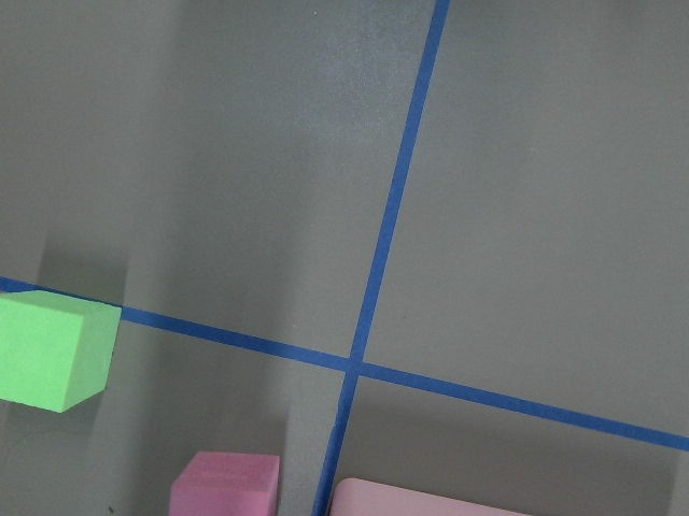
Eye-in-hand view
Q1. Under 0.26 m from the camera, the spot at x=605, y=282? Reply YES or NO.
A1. NO

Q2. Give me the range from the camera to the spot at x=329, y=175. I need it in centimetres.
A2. It's 36.1 cm away.

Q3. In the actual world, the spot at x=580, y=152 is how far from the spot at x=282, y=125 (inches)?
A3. That's roughly 8.6 in.

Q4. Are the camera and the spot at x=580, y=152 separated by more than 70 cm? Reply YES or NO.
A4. NO

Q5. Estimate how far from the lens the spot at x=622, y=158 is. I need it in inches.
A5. It's 14.4 in away.

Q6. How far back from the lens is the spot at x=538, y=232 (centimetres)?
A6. Depth: 36.4 cm.

